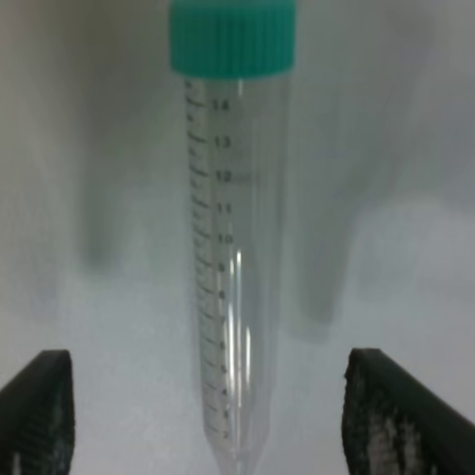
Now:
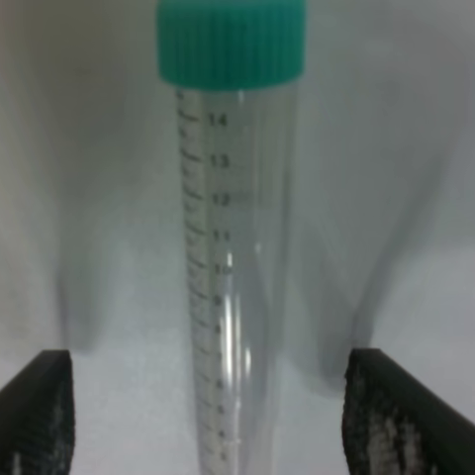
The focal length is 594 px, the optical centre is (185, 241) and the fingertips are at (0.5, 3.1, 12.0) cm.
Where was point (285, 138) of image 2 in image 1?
[281, 125]
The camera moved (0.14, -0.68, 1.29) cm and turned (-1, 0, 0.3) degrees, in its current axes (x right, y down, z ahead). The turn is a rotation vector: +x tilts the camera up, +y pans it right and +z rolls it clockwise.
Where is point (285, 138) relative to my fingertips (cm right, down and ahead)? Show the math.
In image 1: (281, 125)
Lens distortion: small
With the camera's turn undone = (281, 125) rotated by (1, 0, -0.3) degrees = (281, 114)
Parallax in y = 114 - 138 = -24 px
Pixels from centre = 114 - 241 = -127 px
Depth = (focal length × move down - pixels from centre × move ahead) / parallax = (594 × (-0.68) - (-127) × 1.29) / (-24) = (-403.92 - (-163.83)) / (-24) = -240.09 / (-24) = 10.0 cm
Right of the camera = (x - centre x) × depth / focal length = (285 - 185) × 10.0 / 594 = 1.7 cm
Down from the camera = (y - centre y) × depth / focal length = (138 - 241) × 10.0 / 594 = -1.7 cm
Offset = (right, down, depth) - fingertips = (1.7, -1.7, 10.0) - (0.5, 3.1, 12.0) = (1.2, -4.8, -2.0) cm
Between the fingers? no
